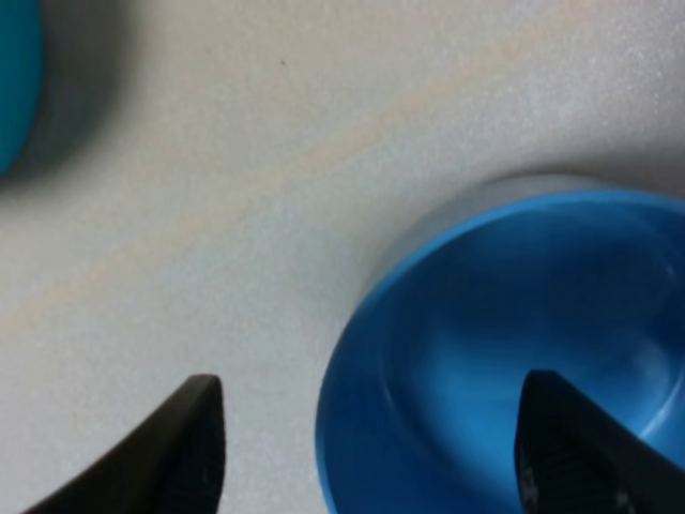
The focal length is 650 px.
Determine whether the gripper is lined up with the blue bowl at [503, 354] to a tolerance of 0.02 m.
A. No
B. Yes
A
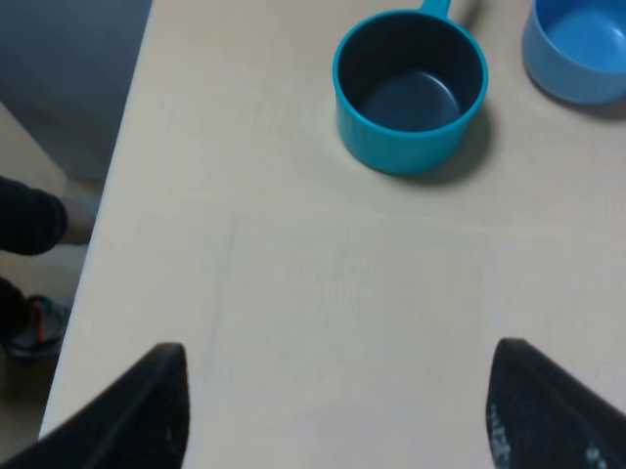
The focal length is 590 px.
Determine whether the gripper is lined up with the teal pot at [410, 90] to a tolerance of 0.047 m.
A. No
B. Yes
A
